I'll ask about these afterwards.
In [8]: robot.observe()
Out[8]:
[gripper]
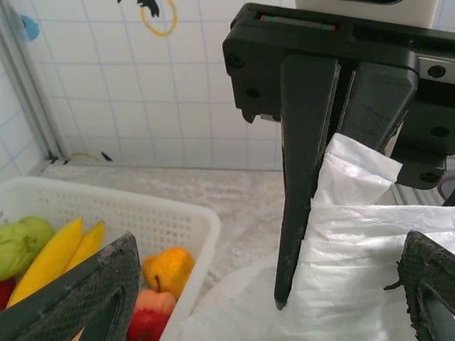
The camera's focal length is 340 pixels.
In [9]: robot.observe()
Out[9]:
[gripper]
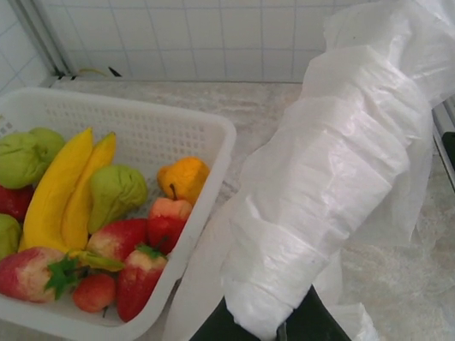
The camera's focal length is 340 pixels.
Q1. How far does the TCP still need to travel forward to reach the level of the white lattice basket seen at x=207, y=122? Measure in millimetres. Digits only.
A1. 308

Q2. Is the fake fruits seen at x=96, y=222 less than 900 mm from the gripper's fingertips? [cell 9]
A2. Yes.

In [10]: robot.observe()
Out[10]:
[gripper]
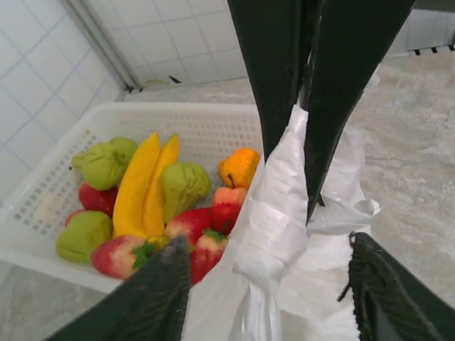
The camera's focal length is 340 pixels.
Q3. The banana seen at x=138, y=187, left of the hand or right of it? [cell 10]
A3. left

